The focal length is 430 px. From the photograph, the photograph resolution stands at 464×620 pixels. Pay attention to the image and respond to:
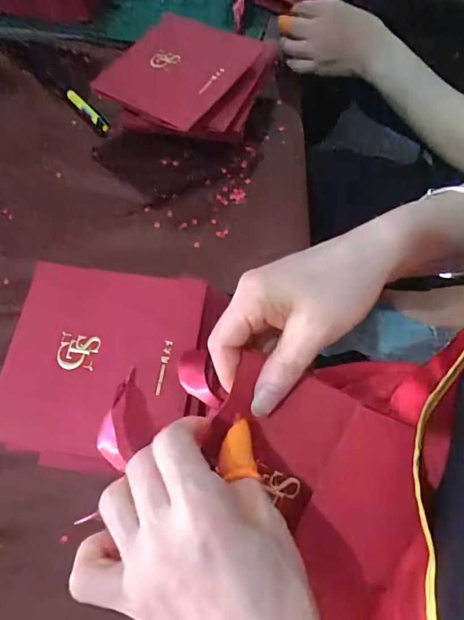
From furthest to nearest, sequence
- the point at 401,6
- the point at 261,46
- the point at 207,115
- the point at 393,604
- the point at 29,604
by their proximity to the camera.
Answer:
the point at 401,6, the point at 261,46, the point at 207,115, the point at 29,604, the point at 393,604

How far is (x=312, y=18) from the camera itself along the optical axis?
18.88 inches

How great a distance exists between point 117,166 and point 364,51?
1.002 ft

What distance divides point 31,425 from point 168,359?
132 millimetres

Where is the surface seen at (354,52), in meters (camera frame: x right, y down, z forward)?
(0.138, -0.290, 0.486)

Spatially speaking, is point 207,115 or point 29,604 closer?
point 29,604

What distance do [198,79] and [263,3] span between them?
0.189 m

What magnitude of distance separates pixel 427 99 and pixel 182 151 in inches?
11.37

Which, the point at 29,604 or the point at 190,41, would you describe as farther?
the point at 190,41

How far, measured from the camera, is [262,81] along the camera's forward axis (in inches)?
20.16

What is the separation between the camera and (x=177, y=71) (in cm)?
45.6

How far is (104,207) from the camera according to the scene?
45.5 cm

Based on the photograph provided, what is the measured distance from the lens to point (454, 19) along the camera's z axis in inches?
26.76

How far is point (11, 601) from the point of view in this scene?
1.014 feet

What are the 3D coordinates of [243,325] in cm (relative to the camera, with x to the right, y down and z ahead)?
(0.6, 0.8, 22.9)

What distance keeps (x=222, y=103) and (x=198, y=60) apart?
0.064m

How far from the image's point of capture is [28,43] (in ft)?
1.777

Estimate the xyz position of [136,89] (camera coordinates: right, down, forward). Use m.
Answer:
(-0.100, -0.231, 0.452)

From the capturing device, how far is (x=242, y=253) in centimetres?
43.1

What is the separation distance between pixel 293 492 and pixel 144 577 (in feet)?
0.330

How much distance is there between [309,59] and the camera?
503 mm

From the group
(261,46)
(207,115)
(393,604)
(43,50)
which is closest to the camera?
(393,604)

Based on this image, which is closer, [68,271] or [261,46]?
[68,271]
